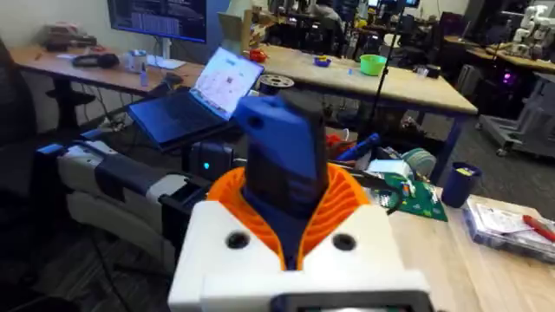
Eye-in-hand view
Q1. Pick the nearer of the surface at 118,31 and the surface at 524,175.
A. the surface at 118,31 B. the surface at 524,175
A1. A. the surface at 118,31

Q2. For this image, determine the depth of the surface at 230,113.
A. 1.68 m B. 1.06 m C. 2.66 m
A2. B. 1.06 m

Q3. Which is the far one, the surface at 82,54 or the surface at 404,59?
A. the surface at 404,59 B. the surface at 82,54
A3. A. the surface at 404,59

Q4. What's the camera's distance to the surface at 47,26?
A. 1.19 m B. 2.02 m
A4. B. 2.02 m

